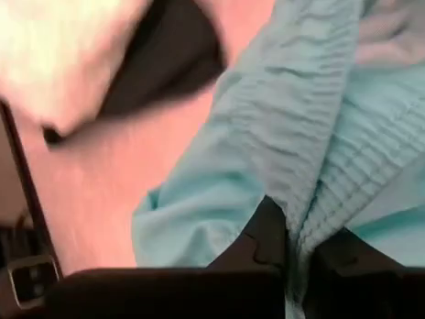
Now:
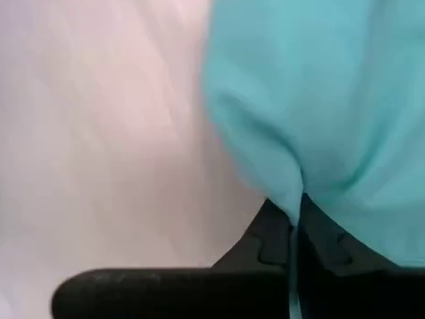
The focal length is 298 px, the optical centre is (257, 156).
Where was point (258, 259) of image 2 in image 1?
on the gripper
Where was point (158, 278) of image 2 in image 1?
on the gripper
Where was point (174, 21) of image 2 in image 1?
out of view
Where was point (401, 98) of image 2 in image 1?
out of view
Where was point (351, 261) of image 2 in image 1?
on the gripper
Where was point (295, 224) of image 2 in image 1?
on the gripper
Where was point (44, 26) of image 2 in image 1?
out of view
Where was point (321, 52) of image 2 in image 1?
out of view
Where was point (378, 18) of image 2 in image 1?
out of view
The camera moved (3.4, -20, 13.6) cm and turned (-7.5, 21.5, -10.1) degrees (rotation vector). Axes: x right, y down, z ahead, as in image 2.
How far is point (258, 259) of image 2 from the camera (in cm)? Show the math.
Same point in image 1: it moves with the camera, so can't triangulate
Depth by eye ≈ 6.1 cm
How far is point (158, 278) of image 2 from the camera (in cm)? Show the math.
Same point in image 1: it moves with the camera, so can't triangulate
Depth by eye ≈ 3.5 cm
